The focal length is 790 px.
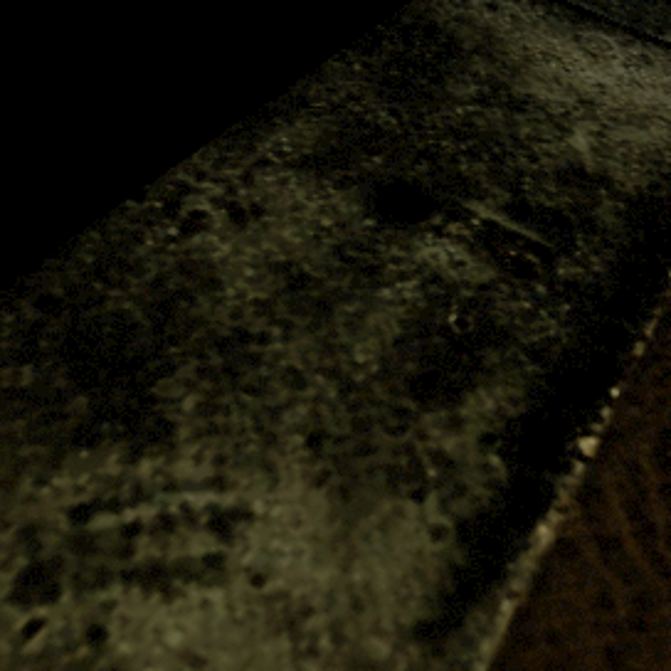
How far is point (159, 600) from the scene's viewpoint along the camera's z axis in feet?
6.13

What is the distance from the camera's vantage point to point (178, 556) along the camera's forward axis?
1949 mm

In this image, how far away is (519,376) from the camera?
2.48 m

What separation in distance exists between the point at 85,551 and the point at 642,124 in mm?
3051

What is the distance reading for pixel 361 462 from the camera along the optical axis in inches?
86.4

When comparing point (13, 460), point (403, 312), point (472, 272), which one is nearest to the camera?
point (13, 460)

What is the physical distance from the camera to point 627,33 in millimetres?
4263

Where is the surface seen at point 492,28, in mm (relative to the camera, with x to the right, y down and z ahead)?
(816, -1560, 4086)

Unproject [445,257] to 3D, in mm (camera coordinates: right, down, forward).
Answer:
(403, -272, 2831)

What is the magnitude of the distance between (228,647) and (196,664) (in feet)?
0.26

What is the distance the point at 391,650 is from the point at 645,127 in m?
2.80

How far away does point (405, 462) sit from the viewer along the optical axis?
7.25 feet

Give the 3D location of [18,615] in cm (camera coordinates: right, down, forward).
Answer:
(-71, 64, 181)

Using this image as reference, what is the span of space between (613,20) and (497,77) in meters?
1.10

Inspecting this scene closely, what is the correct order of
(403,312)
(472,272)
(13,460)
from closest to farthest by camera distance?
1. (13,460)
2. (403,312)
3. (472,272)

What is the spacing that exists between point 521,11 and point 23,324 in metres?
3.17

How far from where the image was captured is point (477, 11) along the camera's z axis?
4.19 meters

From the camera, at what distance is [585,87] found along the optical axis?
3802 mm

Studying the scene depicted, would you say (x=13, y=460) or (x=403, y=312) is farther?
(x=403, y=312)

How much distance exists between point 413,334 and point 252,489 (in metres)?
0.78

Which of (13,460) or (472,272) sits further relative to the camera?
(472,272)

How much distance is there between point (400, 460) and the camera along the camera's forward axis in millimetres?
2214
